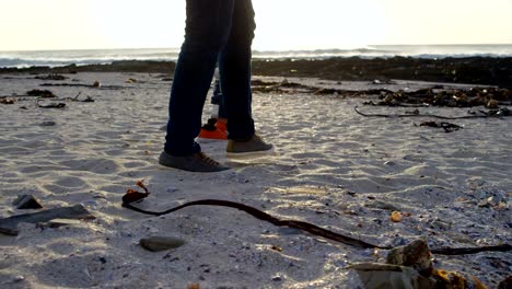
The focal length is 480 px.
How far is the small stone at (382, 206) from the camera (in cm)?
234.0
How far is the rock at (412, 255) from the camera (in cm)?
151.6
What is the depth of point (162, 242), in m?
1.77
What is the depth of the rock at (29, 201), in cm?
213.3
